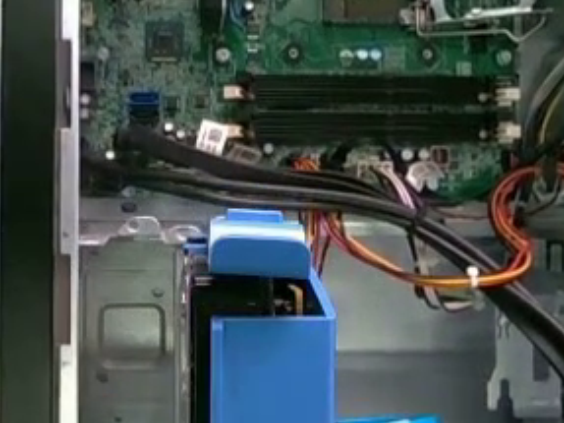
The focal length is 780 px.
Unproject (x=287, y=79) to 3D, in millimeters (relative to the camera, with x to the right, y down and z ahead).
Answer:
(3, -72, 424)

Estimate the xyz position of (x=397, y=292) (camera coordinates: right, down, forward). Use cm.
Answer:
(6.5, 4.5, 45.4)

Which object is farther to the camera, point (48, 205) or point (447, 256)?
point (447, 256)

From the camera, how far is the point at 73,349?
27.0 centimetres

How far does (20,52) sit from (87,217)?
172 mm

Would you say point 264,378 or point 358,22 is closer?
point 264,378

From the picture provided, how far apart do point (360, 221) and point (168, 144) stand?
0.139m

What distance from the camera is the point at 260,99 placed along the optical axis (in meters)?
0.423

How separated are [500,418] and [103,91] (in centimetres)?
28.9

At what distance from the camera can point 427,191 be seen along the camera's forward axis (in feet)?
1.424

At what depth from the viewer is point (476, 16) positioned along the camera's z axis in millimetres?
427

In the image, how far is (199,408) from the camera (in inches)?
4.93

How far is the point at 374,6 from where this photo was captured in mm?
434

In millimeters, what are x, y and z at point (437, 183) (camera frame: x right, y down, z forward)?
(83, -15, 432)

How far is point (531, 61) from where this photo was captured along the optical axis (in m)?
0.458

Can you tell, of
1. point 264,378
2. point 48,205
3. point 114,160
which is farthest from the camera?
point 114,160

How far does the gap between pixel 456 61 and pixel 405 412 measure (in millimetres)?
198

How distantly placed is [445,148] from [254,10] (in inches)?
5.06

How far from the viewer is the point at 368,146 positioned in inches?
16.81

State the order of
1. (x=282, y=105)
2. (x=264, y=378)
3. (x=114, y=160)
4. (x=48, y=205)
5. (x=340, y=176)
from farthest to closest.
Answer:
1. (x=282, y=105)
2. (x=114, y=160)
3. (x=340, y=176)
4. (x=48, y=205)
5. (x=264, y=378)

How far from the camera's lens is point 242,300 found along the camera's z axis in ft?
0.413

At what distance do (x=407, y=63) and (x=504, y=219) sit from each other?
0.101 meters
